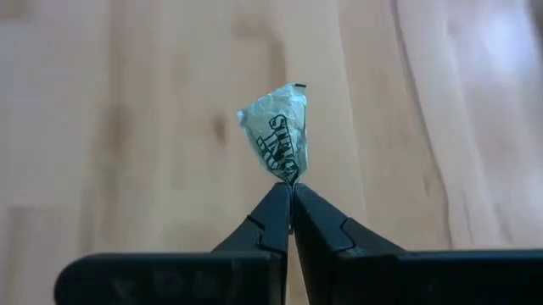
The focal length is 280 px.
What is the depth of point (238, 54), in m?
0.190
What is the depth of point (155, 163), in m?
0.170
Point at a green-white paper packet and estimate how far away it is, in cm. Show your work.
Pixel: (272, 119)
Edge pixels: (271, 92), (273, 173)
Apparent size = sqrt((273 - 271)^2 + (173 - 92)^2) = 81 px
Physical size: about 3.1 cm
Depth = focal length * physical size / apparent size = 280 * 3.1 / 81 = 10.7 cm
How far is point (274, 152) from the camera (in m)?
0.106
